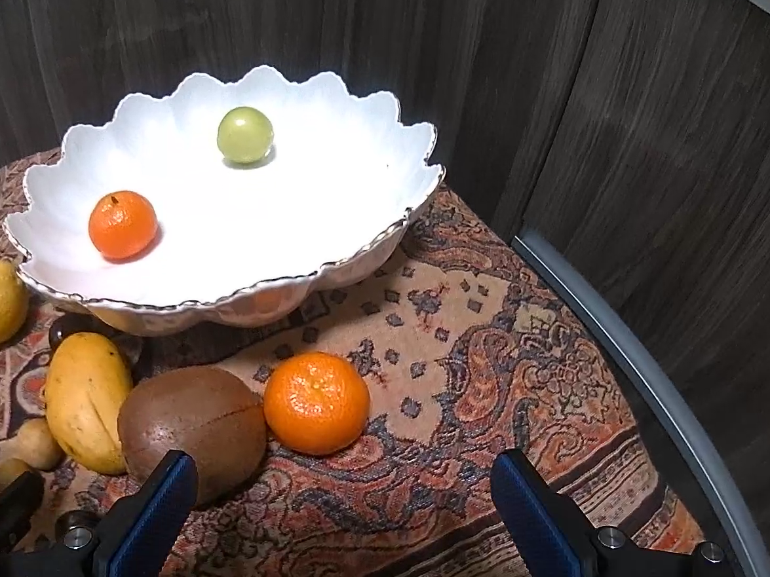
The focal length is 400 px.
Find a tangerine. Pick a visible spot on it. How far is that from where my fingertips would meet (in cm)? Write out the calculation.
Where the fingertips would meet: pixel (347, 451), depth ≈ 12.9 cm
Tangerine: pixel (317, 399), depth ≈ 16.2 cm
Ahead = object depth - fingertip depth = 16.2 - 12.9 = 3.3 cm
Right of the fingertips ≈ -1.2 cm
Down from the fingertips ≈ -1.3 cm
Straight-line distance = √(ahead² + right² + down²) = √(3.3² + (-1.2)² + (-1.3)²) = 3.7 cm
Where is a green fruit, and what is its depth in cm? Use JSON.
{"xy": [244, 133], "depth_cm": 27.8}
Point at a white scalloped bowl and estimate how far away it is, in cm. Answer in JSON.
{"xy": [251, 239], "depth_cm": 25.7}
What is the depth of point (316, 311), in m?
0.23
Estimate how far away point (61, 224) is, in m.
0.22
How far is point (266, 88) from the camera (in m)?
0.31
